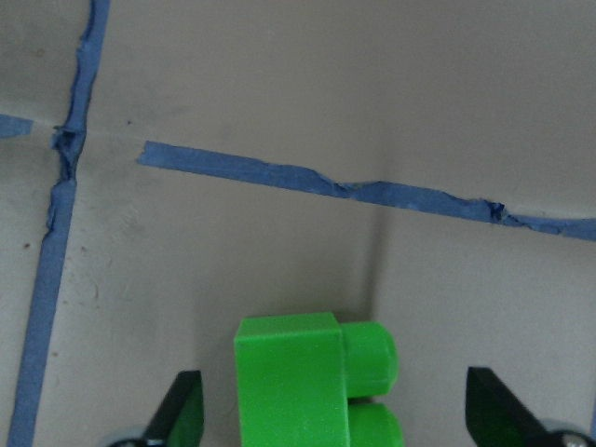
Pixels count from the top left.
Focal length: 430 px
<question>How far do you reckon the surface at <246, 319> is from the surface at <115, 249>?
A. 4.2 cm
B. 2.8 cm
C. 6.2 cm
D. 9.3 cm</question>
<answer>C</answer>
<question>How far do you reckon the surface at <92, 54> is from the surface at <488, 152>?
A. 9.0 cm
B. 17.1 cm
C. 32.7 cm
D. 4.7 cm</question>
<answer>B</answer>
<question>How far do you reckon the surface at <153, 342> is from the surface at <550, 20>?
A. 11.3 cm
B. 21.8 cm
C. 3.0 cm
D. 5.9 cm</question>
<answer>B</answer>
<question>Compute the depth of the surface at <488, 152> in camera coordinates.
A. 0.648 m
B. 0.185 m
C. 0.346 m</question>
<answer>B</answer>
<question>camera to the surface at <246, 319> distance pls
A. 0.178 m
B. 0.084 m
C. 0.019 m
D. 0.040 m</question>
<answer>A</answer>
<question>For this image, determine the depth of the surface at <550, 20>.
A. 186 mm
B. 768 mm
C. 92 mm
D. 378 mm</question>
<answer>A</answer>
